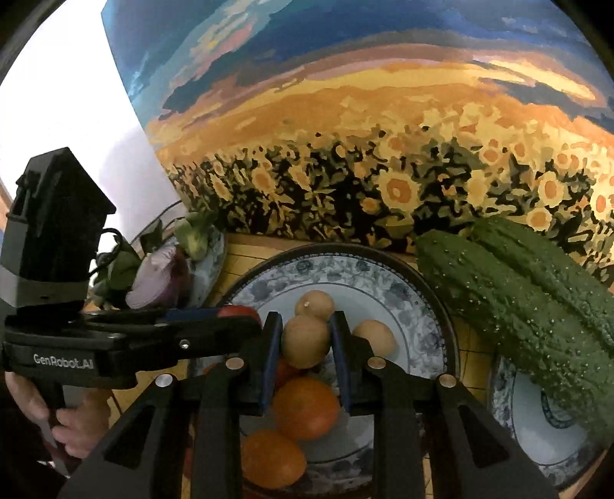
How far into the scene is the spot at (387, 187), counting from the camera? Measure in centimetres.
14
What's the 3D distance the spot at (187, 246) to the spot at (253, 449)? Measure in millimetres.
208
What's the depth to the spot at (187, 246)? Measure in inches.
9
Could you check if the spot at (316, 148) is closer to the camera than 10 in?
yes
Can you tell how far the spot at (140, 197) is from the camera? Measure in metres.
0.31
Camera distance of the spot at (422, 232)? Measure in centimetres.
15
